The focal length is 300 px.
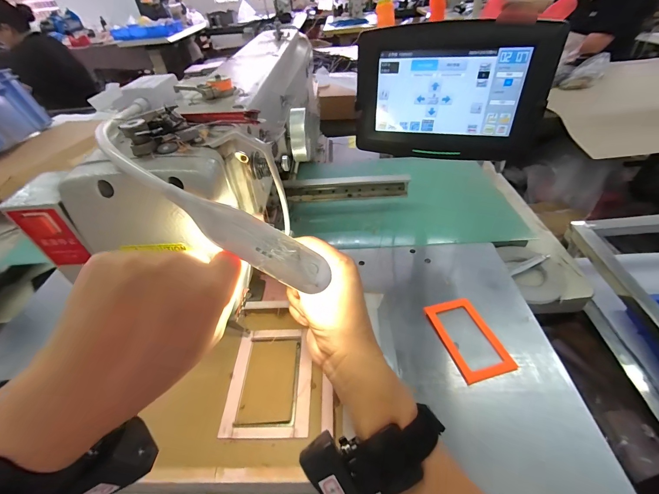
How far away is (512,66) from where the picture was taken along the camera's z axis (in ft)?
1.040

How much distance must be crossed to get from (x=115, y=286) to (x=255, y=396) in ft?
0.778

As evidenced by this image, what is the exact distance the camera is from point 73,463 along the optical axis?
0.524ft

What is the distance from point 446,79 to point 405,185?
9.38 inches

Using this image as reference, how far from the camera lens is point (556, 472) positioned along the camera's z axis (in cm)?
28.8

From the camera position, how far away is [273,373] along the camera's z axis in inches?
14.16

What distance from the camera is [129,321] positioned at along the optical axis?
0.156m

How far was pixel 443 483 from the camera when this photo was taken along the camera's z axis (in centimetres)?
19.6

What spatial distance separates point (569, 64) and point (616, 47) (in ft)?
1.453

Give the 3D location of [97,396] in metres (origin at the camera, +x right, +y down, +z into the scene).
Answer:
(-0.112, 0.072, 0.147)

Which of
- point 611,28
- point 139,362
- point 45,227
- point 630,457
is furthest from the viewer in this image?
point 611,28

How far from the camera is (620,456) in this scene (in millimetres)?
569

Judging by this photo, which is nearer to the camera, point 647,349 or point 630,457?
point 647,349

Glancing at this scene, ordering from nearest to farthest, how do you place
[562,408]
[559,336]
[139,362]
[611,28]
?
[139,362] < [562,408] < [559,336] < [611,28]

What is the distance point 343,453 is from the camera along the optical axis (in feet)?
0.757

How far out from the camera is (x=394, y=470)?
20.8cm

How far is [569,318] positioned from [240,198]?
833 mm

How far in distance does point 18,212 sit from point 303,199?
415 mm

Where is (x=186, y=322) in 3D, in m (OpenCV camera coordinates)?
(-0.079, 0.042, 0.169)

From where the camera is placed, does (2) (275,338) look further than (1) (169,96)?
Yes

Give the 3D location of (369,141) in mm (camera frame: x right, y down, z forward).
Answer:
(53, -139, 402)

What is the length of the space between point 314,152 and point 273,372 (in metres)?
0.541
